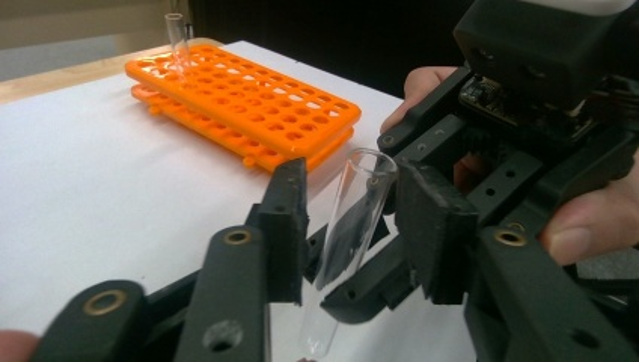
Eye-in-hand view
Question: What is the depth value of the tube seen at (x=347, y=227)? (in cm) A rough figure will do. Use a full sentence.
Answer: Relative to the camera, the tube seen at (x=347, y=227) sits at a depth of 10 centimeters.

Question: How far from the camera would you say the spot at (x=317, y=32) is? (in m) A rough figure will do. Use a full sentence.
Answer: The spot at (x=317, y=32) is at a depth of 1.19 meters.

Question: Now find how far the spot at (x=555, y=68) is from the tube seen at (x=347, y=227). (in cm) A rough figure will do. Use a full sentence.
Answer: The distance from the tube seen at (x=347, y=227) to the spot at (x=555, y=68) is 8 centimeters.

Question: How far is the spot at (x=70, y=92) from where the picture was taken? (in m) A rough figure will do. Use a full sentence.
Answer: The estimated depth of the spot at (x=70, y=92) from the camera is 0.38 meters.

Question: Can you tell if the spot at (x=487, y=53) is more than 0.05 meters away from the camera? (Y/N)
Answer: Y

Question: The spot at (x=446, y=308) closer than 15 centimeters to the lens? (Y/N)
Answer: N

